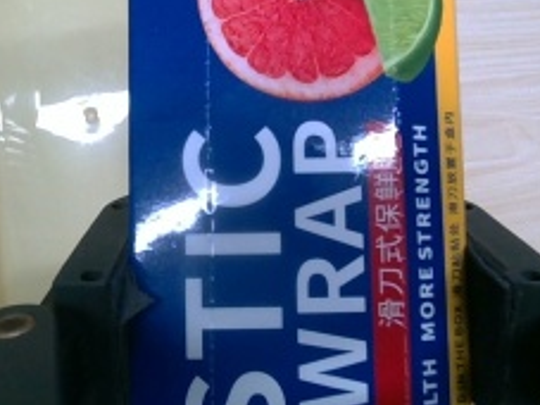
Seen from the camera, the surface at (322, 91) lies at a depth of 8.3cm.
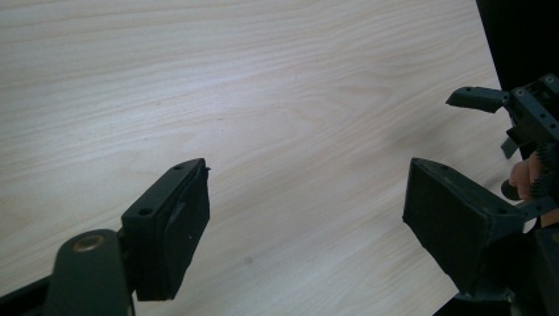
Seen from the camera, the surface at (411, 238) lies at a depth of 30.1cm.
